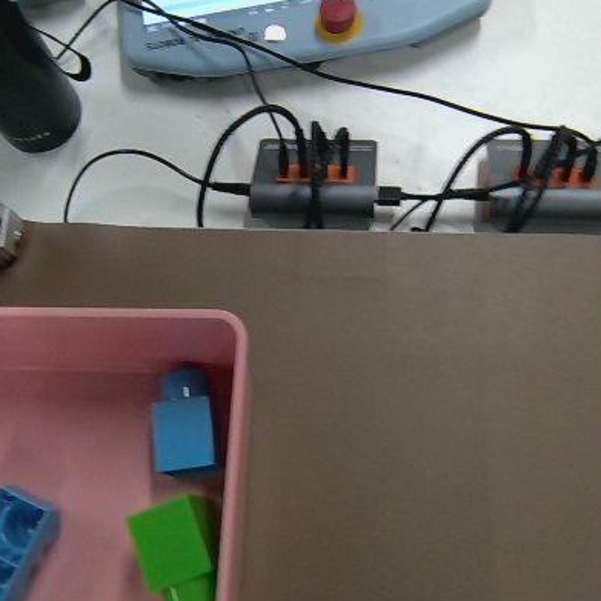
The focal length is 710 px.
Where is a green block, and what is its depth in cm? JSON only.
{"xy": [174, 534], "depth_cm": 34.3}
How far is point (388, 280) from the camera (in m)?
0.43
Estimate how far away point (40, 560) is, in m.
0.40
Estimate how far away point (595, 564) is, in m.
0.38
